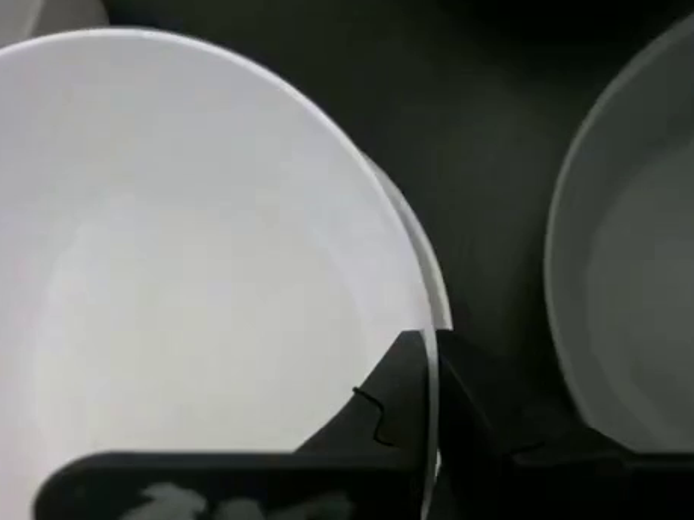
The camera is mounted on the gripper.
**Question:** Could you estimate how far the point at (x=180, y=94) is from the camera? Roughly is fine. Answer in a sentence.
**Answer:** Relative to the camera, the point at (x=180, y=94) sits at a depth of 5 inches.

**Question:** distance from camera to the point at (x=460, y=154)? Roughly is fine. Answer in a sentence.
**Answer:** The point at (x=460, y=154) is at a depth of 8 inches.

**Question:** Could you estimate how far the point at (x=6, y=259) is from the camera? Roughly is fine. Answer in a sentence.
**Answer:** The distance from the camera to the point at (x=6, y=259) comes out to 6 inches.

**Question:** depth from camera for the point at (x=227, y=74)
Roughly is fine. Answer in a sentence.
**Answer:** The distance from the camera to the point at (x=227, y=74) comes out to 5 inches.

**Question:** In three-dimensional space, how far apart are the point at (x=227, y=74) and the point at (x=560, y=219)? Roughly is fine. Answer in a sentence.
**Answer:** A straight line from the point at (x=227, y=74) to the point at (x=560, y=219) would be 4 inches long.

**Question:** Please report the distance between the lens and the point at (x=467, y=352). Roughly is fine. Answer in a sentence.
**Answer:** Looking through the camera, the point at (x=467, y=352) is about 4 inches away.

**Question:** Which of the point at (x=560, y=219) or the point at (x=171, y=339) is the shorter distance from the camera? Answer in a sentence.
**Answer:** In this photo, of the point at (x=560, y=219) and the point at (x=171, y=339), the one closer to the camera is the point at (x=560, y=219).

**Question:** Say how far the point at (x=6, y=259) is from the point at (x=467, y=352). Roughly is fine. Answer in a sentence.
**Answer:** The point at (x=6, y=259) and the point at (x=467, y=352) are 6 inches apart.

